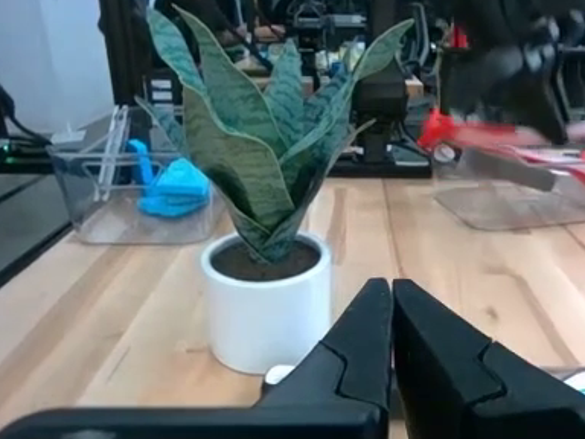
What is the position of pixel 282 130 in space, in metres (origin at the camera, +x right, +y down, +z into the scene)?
(-0.005, -0.056, 0.318)

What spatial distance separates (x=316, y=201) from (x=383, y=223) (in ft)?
0.361

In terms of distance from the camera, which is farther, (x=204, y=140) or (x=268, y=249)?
(x=268, y=249)

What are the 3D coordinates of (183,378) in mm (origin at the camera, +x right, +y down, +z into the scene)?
(-76, 113, 362)

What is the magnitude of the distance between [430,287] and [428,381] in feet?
1.312

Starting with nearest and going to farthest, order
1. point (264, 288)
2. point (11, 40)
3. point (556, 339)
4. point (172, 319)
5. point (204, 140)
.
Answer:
1. point (204, 140)
2. point (264, 288)
3. point (556, 339)
4. point (172, 319)
5. point (11, 40)

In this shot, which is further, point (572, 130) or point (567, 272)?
point (567, 272)

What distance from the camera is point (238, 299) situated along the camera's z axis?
341mm

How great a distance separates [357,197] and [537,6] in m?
0.358

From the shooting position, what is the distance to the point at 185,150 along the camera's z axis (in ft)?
0.994

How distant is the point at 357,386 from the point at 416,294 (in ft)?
0.117

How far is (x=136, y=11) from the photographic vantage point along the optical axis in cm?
70.7

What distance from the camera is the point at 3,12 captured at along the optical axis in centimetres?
363.4

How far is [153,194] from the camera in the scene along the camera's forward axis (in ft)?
2.089

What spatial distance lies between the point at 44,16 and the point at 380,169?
3.790 metres

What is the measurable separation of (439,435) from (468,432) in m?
0.013

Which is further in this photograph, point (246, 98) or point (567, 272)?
point (567, 272)

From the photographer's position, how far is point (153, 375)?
14.49 inches

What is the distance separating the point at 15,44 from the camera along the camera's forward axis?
146.64 inches

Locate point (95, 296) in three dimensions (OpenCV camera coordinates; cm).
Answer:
(-17.6, 7.0, 47.2)

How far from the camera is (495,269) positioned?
19.00 inches

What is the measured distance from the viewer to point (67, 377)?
37.3cm

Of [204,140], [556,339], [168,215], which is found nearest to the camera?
[204,140]
